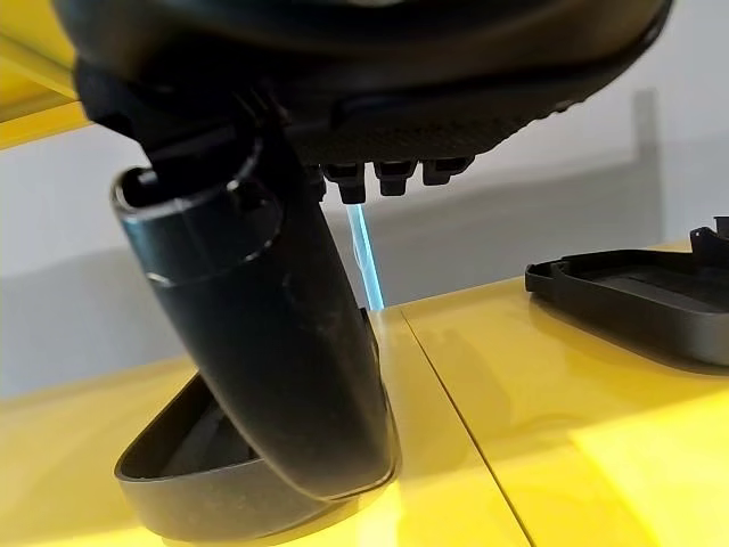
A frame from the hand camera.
Say whether the spot at pixel (157, 149) sits closer to the lens than the spot at pixel (646, 451) does. Answer: yes
Say whether the spot at pixel (306, 460) sits closer to the lens than the spot at pixel (502, 47) does. Answer: no
Say whether the spot at pixel (287, 366) sits closer to the lens than the spot at pixel (653, 475) does. Answer: yes
Between the spot at pixel (306, 460) and the spot at pixel (542, 523), what's the distance, in cm? Roughly is fine. Answer: 13cm
What is the distance between the camera and the spot at pixel (542, 523), in cm? Roughly is fine. Answer: 14cm
How far is it from the spot at pixel (646, 451) over to the spot at pixel (287, 366), in cm? Roughly is fine. Answer: 19cm
